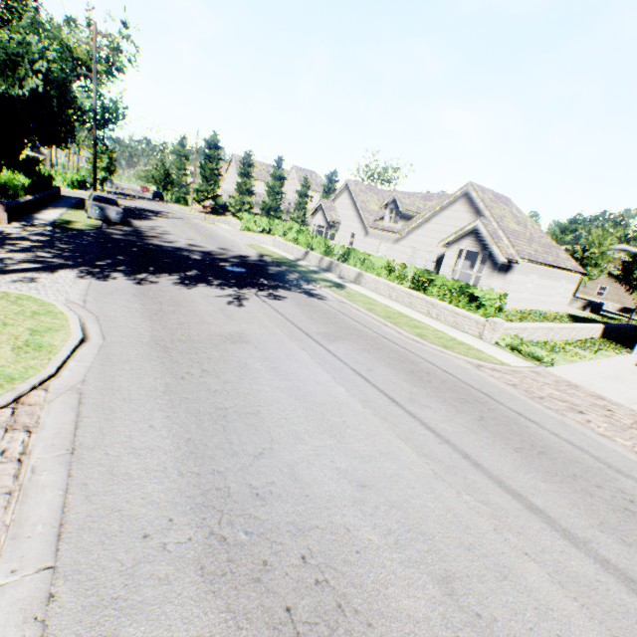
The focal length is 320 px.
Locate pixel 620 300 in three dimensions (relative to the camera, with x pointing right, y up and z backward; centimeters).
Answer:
(4096, 250, -4319)

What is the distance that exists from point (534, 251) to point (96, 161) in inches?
1259

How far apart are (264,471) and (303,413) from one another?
1434mm

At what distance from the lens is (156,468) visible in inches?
144

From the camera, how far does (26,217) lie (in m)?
16.3

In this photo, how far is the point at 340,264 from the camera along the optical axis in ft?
64.2

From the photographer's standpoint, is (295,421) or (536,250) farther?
(536,250)

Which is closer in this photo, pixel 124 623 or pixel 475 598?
pixel 124 623

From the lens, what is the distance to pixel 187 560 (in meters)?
2.81

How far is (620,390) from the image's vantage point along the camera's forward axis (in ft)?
32.7

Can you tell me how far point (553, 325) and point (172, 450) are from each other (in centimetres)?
1619

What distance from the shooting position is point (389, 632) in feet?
8.61

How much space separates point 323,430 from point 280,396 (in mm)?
1065

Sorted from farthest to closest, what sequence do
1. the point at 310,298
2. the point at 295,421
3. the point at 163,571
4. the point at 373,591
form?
the point at 310,298, the point at 295,421, the point at 373,591, the point at 163,571

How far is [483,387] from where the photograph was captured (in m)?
7.89

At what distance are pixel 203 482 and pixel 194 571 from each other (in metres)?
0.97

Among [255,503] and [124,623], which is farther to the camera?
[255,503]

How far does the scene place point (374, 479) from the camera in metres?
4.22

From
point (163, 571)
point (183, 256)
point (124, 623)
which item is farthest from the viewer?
point (183, 256)

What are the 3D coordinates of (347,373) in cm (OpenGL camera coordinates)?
(65, -122, -705)

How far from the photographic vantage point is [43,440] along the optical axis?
3699mm

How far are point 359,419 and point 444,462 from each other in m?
1.43

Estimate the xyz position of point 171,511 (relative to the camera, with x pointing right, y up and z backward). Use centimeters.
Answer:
(-148, -194, -321)
